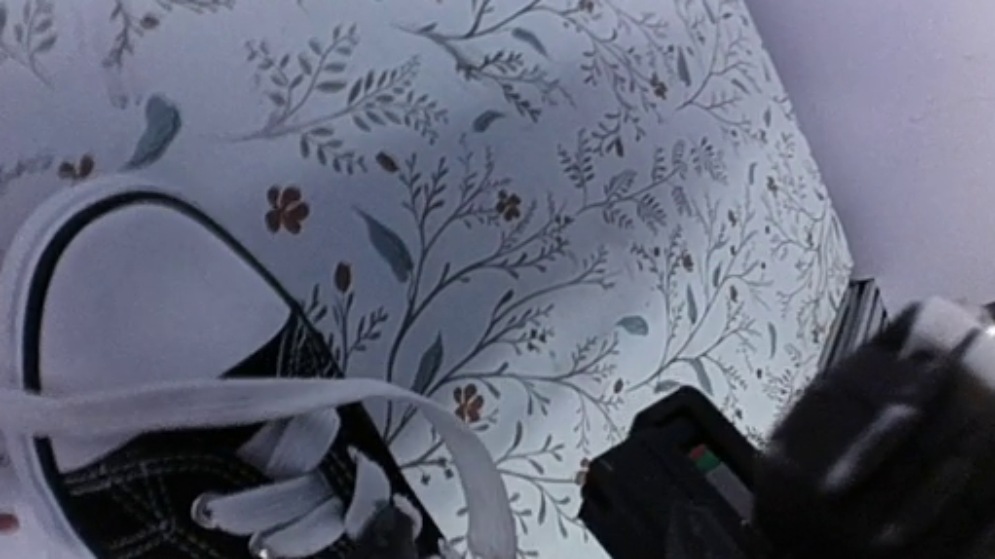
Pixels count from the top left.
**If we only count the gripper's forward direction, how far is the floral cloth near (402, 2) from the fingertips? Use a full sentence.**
The fingertips would draw level with the floral cloth after a forward move of 21.9 cm.

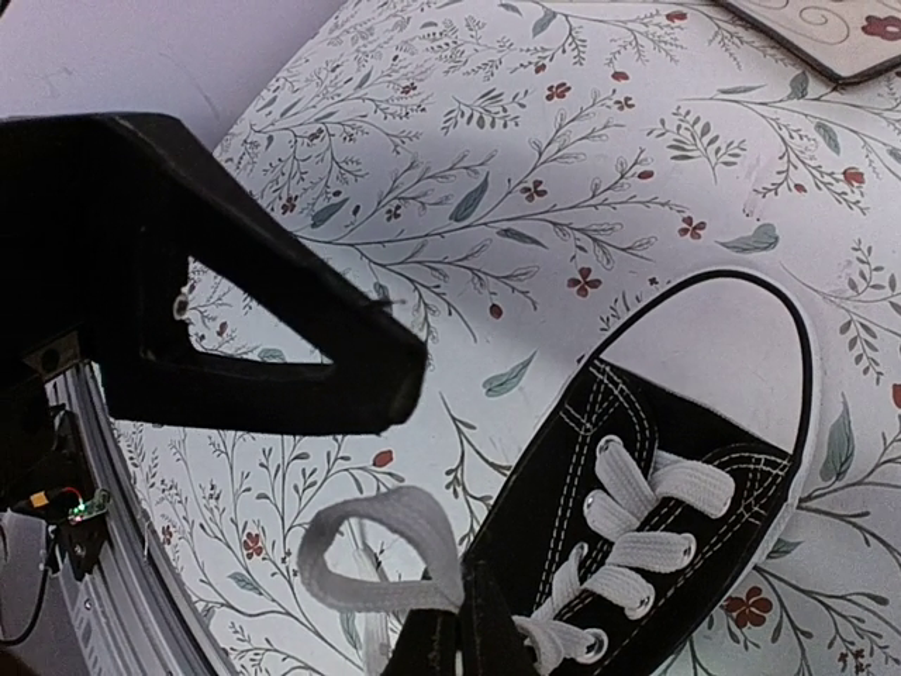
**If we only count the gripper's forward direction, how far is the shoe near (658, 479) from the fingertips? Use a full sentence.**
The fingertips would draw level with the shoe after a forward move of 2.8 cm.

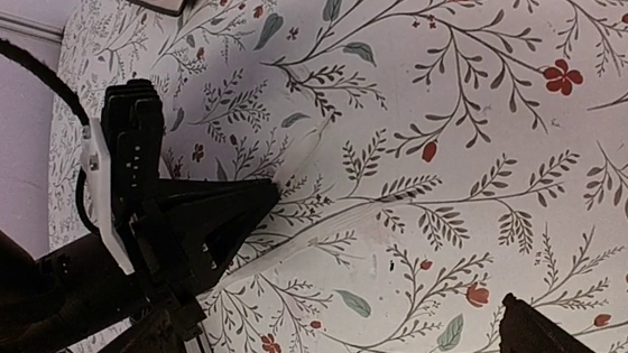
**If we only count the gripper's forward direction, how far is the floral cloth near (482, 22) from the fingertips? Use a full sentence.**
The fingertips would draw level with the floral cloth near (482, 22) after a forward move of 13.6 cm.

